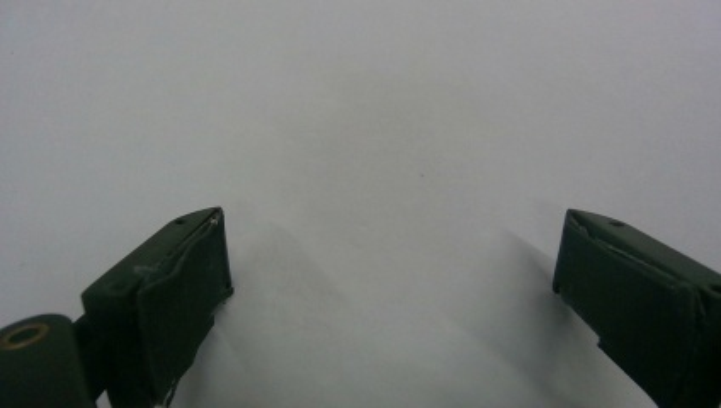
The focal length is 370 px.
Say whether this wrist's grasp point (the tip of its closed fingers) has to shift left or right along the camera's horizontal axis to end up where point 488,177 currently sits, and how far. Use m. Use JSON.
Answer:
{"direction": "right", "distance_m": 0.032}

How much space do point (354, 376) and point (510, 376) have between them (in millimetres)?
39

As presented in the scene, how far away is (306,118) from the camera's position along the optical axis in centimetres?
12.7

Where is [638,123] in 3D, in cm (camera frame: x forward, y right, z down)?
(12.9, 9.8, -2.8)

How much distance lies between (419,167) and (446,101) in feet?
0.10

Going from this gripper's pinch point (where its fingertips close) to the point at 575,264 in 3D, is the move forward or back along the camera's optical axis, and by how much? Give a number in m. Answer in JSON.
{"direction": "back", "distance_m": 0.032}

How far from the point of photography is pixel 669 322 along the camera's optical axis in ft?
0.19

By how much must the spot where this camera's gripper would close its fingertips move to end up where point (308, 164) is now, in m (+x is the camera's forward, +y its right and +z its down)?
(0.006, -0.025, -0.019)

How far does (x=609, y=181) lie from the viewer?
0.12m

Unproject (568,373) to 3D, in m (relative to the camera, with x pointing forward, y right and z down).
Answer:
(0.092, 0.052, 0.043)

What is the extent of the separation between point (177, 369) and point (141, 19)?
14.5 cm

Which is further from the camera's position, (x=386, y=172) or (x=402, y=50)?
(x=402, y=50)

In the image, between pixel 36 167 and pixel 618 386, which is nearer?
pixel 618 386

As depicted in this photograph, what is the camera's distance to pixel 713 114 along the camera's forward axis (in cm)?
13.2

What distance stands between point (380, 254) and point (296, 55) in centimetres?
8.5

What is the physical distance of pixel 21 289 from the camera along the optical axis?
0.10m

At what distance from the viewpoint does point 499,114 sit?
0.13 meters

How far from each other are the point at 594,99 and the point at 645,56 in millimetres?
36

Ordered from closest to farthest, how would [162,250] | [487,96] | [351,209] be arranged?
1. [162,250]
2. [351,209]
3. [487,96]

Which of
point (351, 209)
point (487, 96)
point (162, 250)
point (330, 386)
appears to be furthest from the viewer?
point (487, 96)

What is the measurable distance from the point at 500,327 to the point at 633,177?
2.74 inches

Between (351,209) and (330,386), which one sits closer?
(330,386)

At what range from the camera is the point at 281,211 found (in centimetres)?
11.0

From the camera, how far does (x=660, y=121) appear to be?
0.13m

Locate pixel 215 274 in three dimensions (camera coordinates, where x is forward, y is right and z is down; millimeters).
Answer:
(78, -31, 15)

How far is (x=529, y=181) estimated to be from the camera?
11.7 cm

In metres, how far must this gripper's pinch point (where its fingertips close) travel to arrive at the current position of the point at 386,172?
0.02
